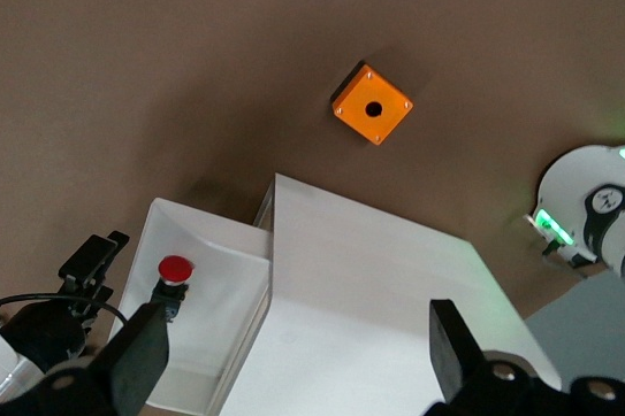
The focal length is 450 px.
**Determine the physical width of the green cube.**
I don't see the green cube anywhere in the frame.

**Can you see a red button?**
yes

